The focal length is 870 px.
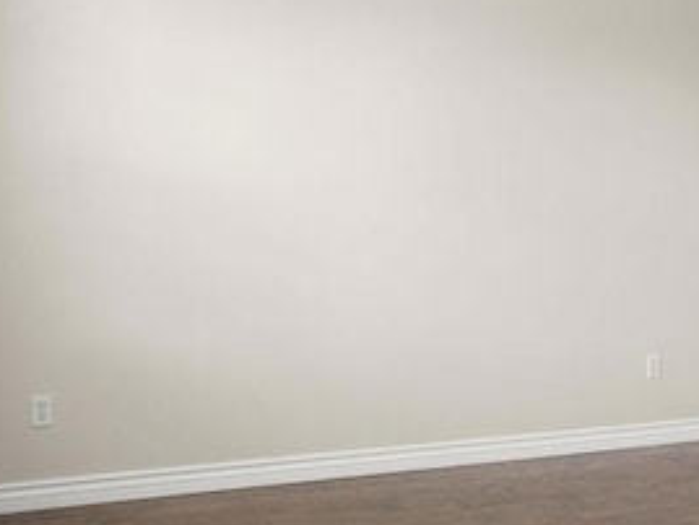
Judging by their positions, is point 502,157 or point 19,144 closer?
point 19,144

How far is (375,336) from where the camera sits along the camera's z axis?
3904 millimetres

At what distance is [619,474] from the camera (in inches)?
152

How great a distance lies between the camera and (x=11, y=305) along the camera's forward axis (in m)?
3.44

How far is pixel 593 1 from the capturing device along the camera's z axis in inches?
165

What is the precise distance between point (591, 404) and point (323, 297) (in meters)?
1.49

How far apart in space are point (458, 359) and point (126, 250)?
1564mm

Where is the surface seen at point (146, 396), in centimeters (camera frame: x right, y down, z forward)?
(-81, 54, 361)

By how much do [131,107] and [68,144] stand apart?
0.92 ft

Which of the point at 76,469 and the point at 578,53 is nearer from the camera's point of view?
the point at 76,469

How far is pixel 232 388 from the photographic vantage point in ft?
12.2

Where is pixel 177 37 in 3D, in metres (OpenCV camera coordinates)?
(-0.70, -0.92, 3.58)

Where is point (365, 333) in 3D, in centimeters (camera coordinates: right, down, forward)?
(8, 31, 389)

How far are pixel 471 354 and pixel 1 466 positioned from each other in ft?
6.64

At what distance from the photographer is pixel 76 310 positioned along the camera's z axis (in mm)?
3509

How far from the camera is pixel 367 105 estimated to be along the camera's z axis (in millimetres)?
3846

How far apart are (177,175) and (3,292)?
80cm

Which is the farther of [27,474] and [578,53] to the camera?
[578,53]

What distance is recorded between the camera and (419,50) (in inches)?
154

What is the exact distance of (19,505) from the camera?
3.48 meters

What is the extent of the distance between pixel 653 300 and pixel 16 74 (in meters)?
3.12
